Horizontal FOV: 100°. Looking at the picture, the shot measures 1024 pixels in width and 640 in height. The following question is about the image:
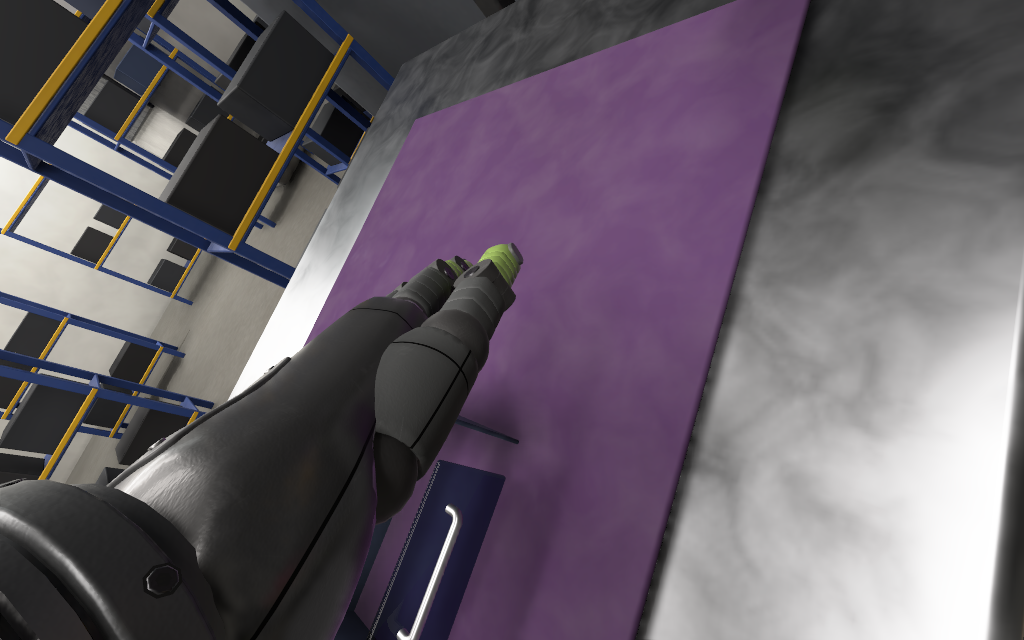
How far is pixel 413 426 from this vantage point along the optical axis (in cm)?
9.8

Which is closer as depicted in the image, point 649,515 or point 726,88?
point 649,515

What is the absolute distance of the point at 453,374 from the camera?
4.45 inches

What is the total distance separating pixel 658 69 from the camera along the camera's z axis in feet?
1.23

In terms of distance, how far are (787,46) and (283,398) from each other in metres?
0.38

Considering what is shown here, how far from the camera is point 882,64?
10.42 inches

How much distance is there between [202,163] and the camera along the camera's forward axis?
1.48 metres

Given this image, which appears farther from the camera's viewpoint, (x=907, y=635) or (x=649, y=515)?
(x=649, y=515)

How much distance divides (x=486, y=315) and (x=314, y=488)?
0.08 metres

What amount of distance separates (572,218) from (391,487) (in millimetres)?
309

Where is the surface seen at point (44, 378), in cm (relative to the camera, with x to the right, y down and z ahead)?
(-235.5, 29.5, 219.1)

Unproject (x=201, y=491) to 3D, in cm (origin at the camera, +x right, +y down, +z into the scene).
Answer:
(-4.6, 2.6, 6.5)

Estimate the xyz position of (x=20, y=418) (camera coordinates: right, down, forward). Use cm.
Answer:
(-249.5, 50.0, 220.8)

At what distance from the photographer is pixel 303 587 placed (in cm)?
6.5

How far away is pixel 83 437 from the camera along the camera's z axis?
512.4 centimetres

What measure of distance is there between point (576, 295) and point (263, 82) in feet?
5.87

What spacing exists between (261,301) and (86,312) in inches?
134.42

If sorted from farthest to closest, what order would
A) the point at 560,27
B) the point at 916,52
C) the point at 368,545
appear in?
the point at 560,27 → the point at 916,52 → the point at 368,545

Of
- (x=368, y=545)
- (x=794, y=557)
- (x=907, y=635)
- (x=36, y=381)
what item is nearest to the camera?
(x=368, y=545)

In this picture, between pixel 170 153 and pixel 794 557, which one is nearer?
pixel 794 557

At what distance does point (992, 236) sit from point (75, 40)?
1.96 m

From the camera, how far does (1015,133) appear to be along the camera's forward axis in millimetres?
211

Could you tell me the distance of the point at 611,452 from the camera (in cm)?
26.2
